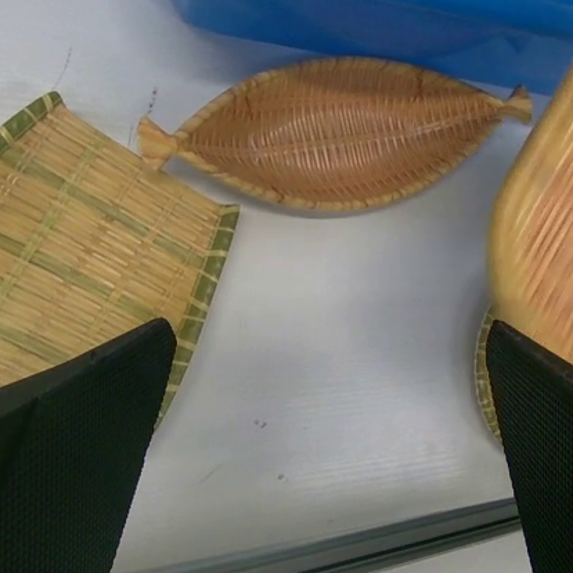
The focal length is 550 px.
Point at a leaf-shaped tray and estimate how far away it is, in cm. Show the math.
Pixel: (335, 132)
Edge pixels: (335, 58), (335, 211)
Apparent span = 211 - 58 = 153 px
Actual span: about 10.7 cm
Distance = focal length * actual span / apparent span = 550 * 10.7 / 153 = 38.5 cm
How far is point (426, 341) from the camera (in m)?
0.43
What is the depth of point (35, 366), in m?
0.31
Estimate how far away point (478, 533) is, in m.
0.43
